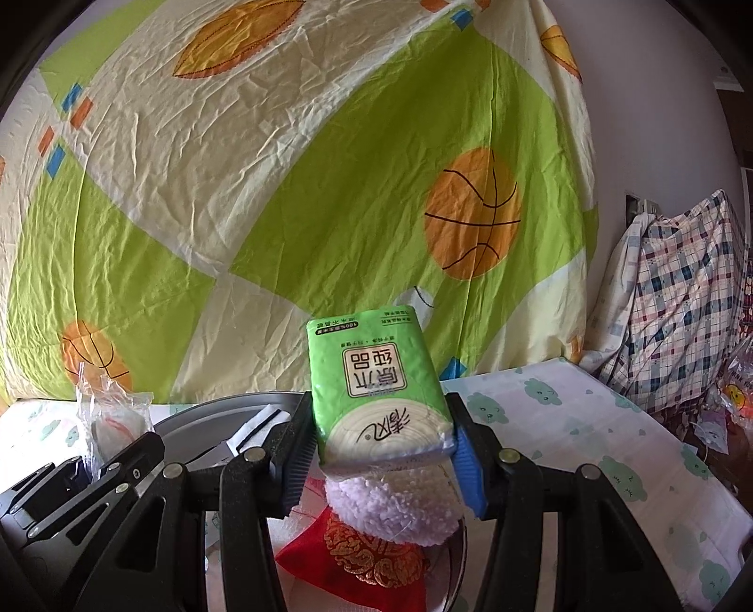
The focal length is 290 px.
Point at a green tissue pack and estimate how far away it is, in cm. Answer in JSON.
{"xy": [377, 391], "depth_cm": 10.1}
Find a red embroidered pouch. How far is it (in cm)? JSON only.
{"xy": [358, 560], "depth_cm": 10.7}
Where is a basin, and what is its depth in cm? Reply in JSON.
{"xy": [207, 414], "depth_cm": 23.2}
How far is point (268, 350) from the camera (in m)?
0.337
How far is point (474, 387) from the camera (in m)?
0.362
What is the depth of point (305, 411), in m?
0.100
